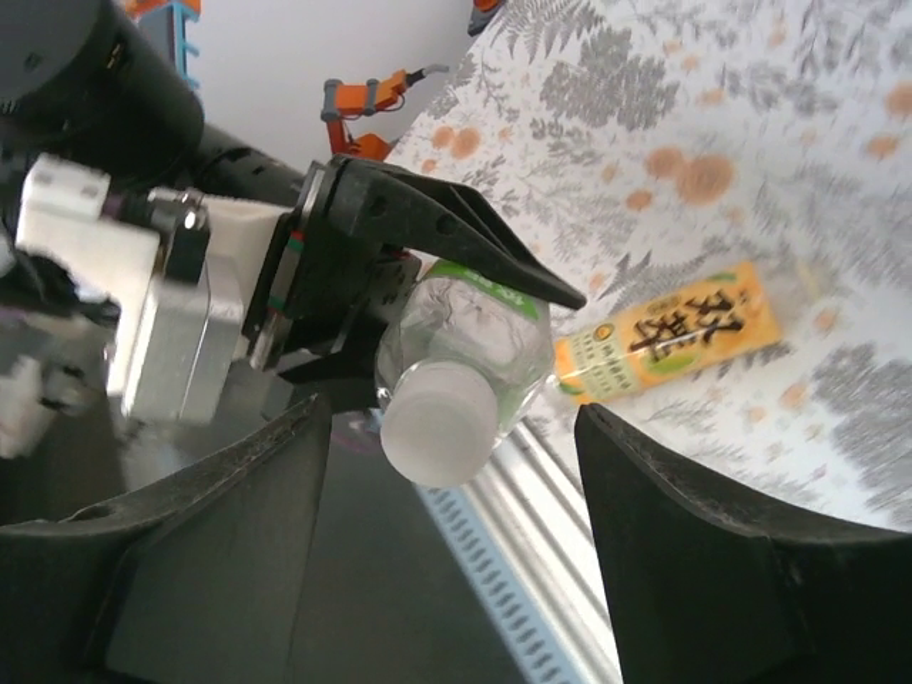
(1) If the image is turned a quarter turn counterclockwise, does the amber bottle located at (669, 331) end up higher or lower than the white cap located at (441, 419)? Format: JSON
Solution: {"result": "higher"}
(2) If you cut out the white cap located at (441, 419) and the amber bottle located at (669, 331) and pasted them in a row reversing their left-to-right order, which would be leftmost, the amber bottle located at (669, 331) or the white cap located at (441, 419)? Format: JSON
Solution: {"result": "the amber bottle"}
